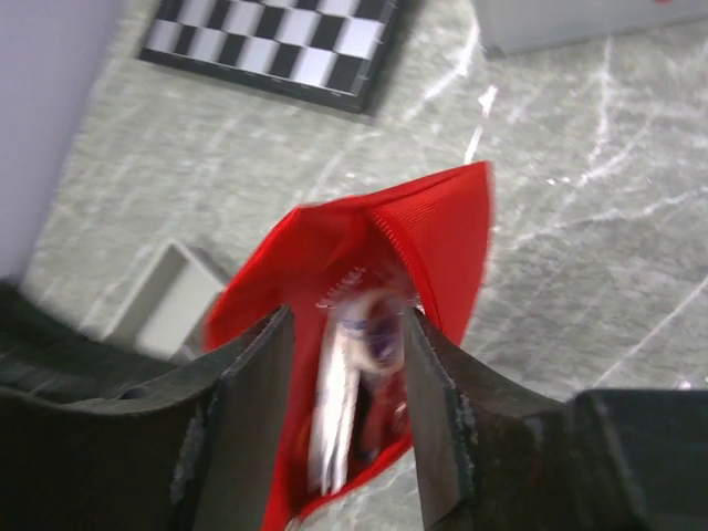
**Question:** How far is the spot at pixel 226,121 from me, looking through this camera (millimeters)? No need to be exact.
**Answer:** 473 millimetres

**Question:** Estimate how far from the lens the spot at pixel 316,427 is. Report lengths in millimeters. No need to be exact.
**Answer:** 191 millimetres

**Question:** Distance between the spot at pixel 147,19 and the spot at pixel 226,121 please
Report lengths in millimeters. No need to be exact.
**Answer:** 210 millimetres

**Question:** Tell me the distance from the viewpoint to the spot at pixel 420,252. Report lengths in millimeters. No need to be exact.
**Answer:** 154 millimetres

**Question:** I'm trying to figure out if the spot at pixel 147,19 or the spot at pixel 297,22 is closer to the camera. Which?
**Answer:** the spot at pixel 297,22

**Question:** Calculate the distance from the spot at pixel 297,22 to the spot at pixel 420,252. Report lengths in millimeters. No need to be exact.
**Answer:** 373 millimetres

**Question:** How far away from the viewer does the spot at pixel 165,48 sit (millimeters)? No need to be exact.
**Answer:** 495 millimetres

